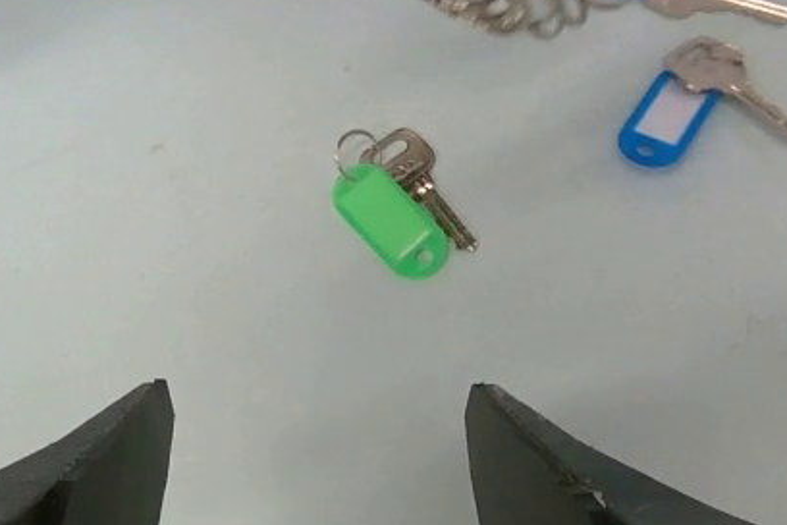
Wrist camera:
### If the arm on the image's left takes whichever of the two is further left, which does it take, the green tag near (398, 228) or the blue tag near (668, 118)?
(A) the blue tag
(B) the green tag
B

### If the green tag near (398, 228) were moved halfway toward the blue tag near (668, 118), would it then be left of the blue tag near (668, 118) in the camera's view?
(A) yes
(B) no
A

